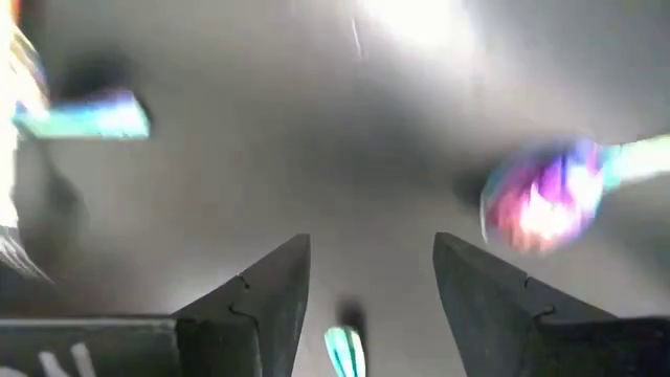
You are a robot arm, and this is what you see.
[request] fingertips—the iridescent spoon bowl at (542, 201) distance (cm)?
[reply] about 10.3 cm
